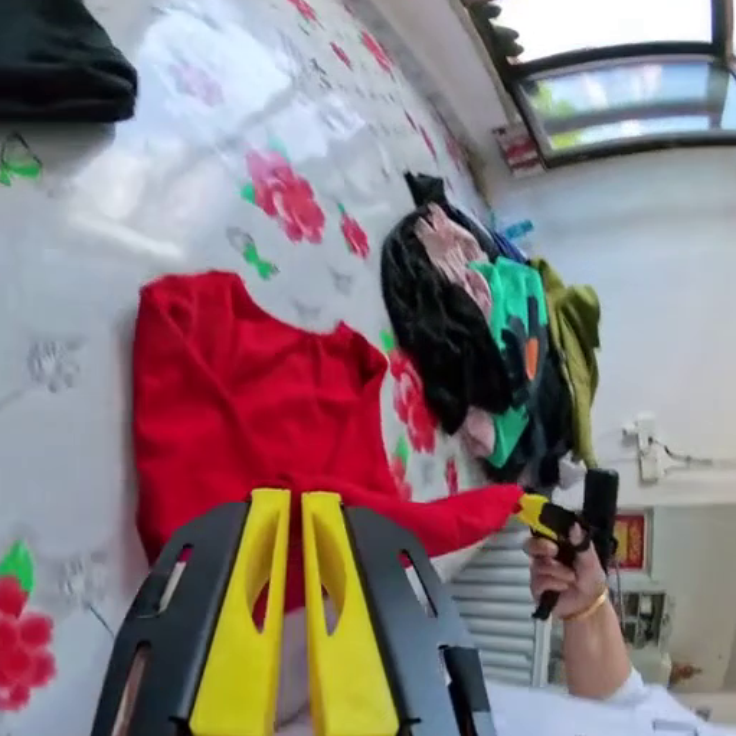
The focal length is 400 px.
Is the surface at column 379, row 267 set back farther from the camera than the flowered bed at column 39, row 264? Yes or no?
yes

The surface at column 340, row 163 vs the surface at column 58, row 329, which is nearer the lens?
surface at column 58, row 329

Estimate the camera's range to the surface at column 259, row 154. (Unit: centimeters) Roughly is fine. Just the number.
47

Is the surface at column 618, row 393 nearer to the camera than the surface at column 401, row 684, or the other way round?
surface at column 401, row 684

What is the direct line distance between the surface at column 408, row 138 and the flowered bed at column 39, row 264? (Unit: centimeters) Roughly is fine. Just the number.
120

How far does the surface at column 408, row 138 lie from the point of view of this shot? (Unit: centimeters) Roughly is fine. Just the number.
118

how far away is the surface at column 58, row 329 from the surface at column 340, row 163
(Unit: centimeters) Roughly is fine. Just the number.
58

